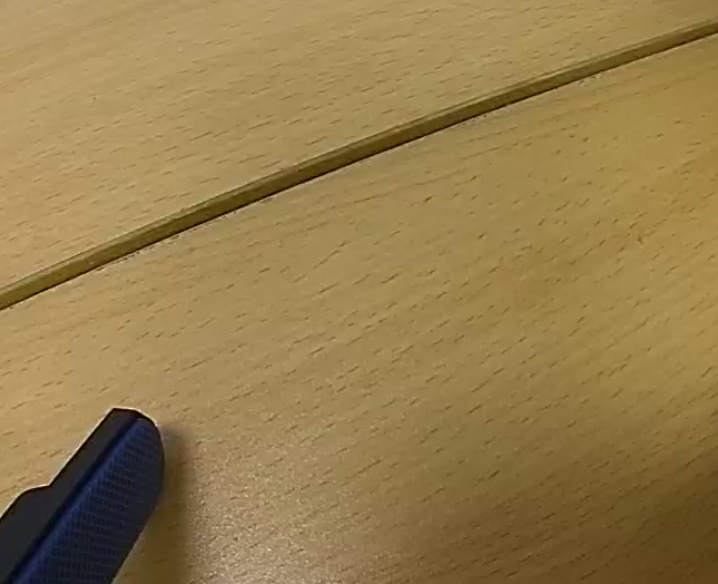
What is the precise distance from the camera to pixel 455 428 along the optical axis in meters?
0.129

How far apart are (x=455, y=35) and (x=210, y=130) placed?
69mm

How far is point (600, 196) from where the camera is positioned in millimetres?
153

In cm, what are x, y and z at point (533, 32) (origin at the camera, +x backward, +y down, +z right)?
(-17.3, -7.0, 4.7)

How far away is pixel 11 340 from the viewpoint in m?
0.143

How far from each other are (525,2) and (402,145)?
60 millimetres

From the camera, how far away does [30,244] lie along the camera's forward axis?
149mm

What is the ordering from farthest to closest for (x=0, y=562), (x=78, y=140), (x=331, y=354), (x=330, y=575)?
(x=78, y=140) > (x=331, y=354) > (x=330, y=575) > (x=0, y=562)

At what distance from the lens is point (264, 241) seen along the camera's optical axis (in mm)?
151

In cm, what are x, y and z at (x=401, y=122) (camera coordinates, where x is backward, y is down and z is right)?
(-16.0, -4.0, 1.0)

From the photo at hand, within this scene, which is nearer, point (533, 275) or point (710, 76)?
point (533, 275)

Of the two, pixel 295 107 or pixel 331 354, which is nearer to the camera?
pixel 331 354

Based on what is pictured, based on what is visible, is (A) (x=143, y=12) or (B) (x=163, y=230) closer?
(B) (x=163, y=230)

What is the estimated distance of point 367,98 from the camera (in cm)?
16.4

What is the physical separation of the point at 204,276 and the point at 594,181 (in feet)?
0.304

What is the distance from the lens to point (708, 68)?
17.0 centimetres

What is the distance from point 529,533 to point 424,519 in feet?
0.063

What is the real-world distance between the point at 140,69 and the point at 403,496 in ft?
0.421

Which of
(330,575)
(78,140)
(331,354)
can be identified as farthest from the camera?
(78,140)

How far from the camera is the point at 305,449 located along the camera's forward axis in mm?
129

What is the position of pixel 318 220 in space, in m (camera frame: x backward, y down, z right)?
(-0.153, -0.016, -0.009)

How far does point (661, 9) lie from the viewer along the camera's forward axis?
0.581 ft
